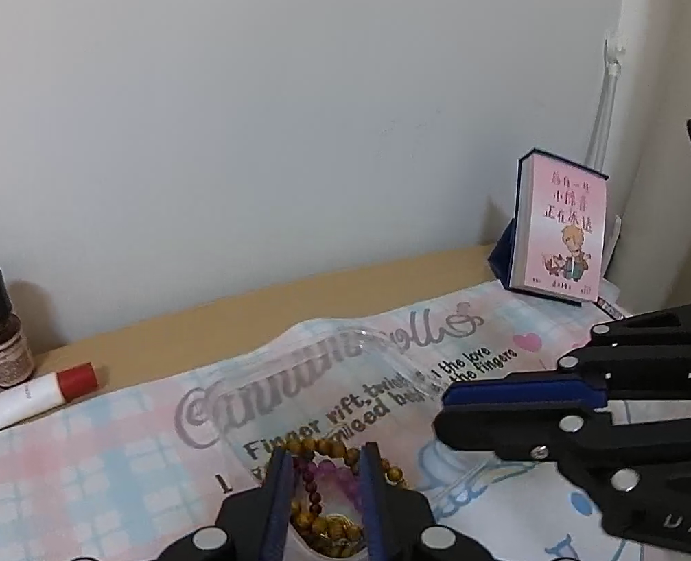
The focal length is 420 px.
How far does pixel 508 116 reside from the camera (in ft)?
1.625

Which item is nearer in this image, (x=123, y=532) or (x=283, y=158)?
(x=123, y=532)

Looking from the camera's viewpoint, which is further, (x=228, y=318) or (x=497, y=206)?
(x=497, y=206)

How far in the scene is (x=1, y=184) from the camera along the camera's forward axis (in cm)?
20.9

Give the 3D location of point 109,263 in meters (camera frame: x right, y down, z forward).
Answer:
(-0.178, -0.019, 0.287)

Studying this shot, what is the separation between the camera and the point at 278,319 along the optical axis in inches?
13.17

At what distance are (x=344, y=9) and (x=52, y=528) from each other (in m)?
0.416

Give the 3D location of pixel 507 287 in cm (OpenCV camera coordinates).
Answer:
(17.6, 0.2, 43.9)

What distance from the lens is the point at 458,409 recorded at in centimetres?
13.4

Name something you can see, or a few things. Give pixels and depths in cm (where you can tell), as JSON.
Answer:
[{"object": "purple bead bracelet", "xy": [332, 481]}, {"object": "small pink book", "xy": [562, 234], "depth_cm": 41.0}, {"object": "brown bead bracelet", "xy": [318, 448]}, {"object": "clear plastic tray", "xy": [337, 348]}]

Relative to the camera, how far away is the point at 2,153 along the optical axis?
0.662ft

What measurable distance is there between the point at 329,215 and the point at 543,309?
0.779 feet

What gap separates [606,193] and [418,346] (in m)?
0.303

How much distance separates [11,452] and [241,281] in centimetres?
24.1

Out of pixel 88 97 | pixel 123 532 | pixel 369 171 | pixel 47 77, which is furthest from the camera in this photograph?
pixel 369 171

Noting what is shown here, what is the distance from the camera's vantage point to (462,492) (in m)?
0.201

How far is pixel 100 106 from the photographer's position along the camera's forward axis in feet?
0.775

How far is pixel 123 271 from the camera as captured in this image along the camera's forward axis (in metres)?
0.297
